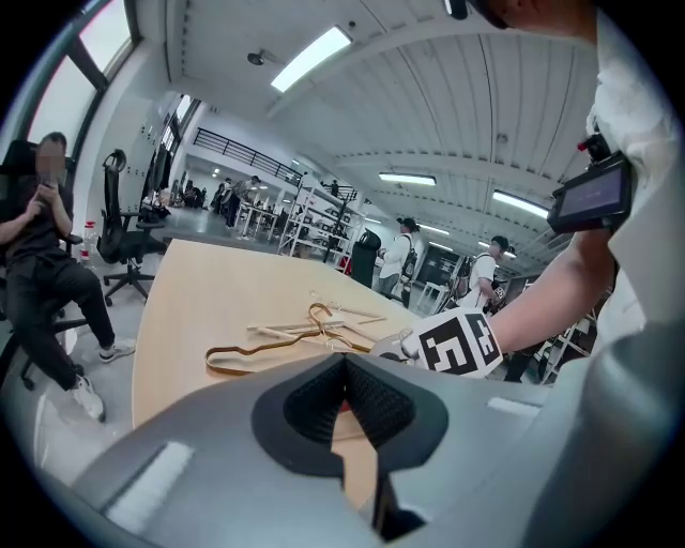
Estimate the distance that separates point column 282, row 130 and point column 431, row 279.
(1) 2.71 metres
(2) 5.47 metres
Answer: 2
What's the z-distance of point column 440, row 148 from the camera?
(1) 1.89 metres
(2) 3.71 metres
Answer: 1
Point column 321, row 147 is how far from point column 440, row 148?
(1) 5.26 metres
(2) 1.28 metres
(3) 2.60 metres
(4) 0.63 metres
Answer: 3
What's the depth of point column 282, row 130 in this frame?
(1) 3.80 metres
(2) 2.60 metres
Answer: 2
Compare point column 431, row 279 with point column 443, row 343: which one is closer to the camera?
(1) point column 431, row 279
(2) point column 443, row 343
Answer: 2
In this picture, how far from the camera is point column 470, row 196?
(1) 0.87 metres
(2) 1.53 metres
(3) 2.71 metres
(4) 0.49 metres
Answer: 3
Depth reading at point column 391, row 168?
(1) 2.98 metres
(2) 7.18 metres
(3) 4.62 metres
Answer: 1
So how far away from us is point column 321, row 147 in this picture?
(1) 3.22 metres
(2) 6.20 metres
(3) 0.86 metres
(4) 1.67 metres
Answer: 1
